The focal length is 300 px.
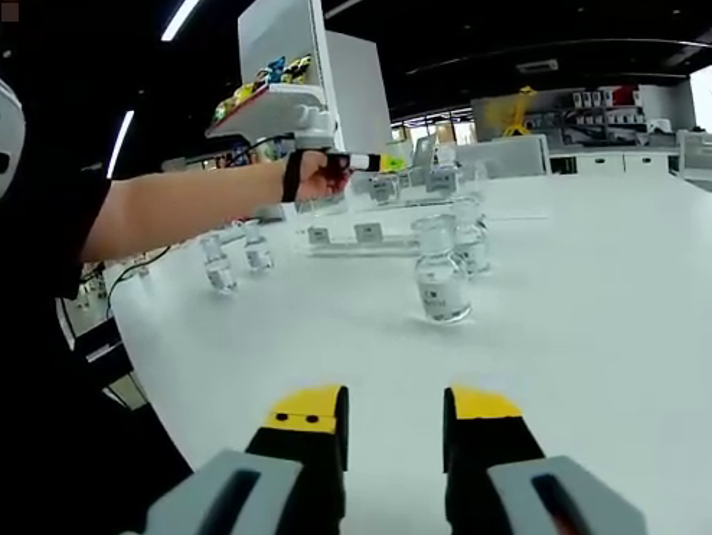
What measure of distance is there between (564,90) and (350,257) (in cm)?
610.7

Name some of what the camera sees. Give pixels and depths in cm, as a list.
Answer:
- labelled bottle (438, 268): 24.1 cm

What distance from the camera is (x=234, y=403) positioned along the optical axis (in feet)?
0.701

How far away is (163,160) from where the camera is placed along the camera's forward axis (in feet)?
17.790

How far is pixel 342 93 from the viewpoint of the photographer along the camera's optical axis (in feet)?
9.494

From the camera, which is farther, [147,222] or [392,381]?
[147,222]

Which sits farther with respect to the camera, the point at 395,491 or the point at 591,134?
the point at 591,134

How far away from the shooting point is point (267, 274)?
0.520 m

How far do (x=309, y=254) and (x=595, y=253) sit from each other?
476 millimetres

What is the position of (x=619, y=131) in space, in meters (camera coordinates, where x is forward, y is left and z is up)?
(3.535, -4.724, 2.416)

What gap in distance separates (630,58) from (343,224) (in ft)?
20.711

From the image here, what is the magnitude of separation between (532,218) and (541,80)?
5.919 meters

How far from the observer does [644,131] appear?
3.109 meters

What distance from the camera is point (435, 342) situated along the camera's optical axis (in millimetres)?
236

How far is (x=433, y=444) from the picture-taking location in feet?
0.474

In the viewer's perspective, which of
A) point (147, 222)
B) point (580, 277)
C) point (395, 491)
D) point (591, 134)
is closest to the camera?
point (395, 491)

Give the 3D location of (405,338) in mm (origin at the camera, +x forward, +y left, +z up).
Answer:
(253, -41, -61)

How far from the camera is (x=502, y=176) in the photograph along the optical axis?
3.580 ft
